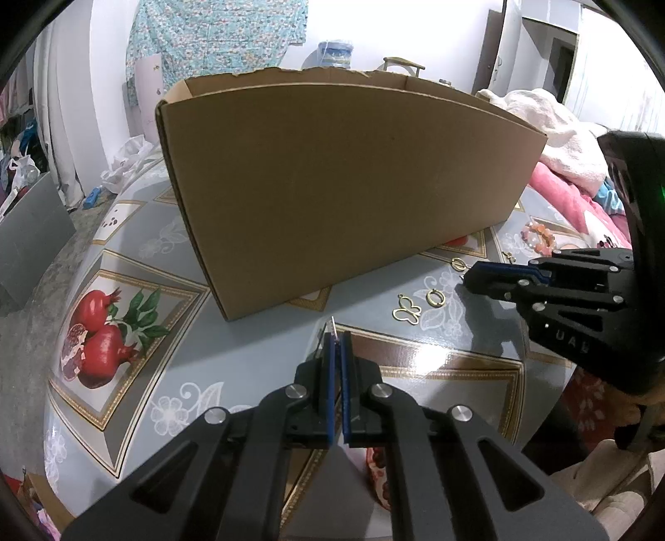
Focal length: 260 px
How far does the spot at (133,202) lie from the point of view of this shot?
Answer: 7.7 inches
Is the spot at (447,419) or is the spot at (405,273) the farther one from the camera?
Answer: the spot at (405,273)
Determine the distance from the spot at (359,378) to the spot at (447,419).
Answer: 1.3 inches
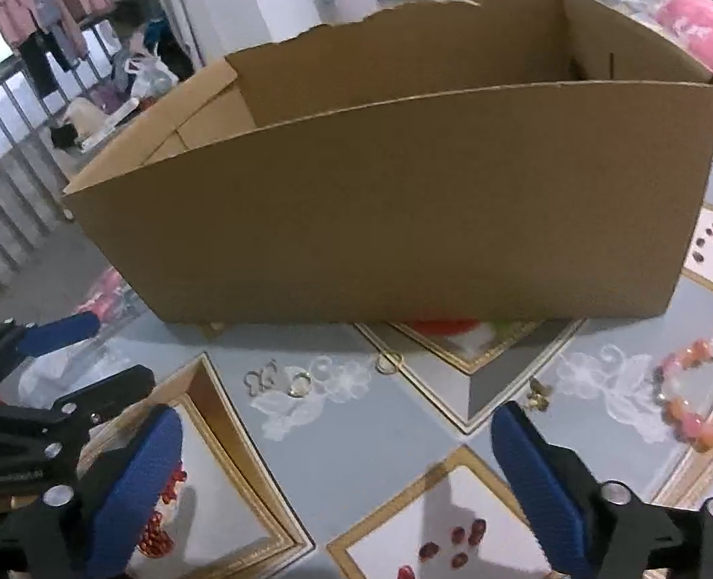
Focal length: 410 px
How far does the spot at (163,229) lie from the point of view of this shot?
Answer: 7.2 inches
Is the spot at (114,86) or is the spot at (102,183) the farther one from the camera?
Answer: the spot at (114,86)
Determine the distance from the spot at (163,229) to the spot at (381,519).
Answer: 6.4 inches
